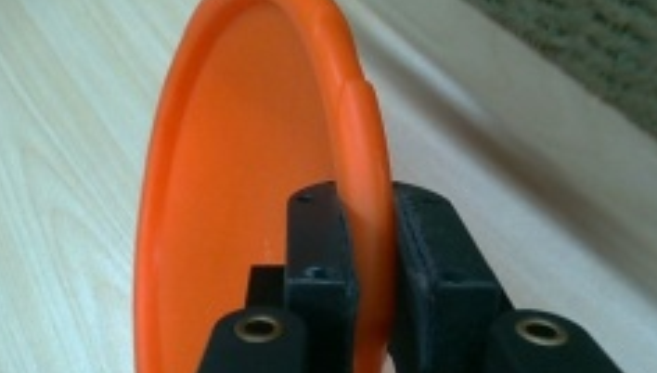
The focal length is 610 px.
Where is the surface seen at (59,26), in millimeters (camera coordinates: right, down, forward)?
(-137, -82, 302)

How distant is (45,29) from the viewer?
30.5 centimetres

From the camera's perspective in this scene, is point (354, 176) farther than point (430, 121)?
No

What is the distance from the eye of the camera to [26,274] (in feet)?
0.812

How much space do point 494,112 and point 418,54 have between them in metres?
0.039

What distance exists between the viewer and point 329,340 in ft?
0.248

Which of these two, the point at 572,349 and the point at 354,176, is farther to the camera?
the point at 354,176

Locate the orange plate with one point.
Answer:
(251, 173)

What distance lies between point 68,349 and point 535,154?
7.35 inches

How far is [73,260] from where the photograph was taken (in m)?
0.244

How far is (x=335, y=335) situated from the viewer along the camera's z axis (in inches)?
2.97

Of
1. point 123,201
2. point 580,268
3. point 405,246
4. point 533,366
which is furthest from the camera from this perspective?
point 123,201

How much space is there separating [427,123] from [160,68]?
4.97 inches

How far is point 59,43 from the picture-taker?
11.71 inches

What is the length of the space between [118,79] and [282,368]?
0.243m

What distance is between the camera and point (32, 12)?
1.028 feet

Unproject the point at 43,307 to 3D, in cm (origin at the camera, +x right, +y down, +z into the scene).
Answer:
(-11.5, 4.9, 23.9)

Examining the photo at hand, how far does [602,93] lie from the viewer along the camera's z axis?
205 millimetres
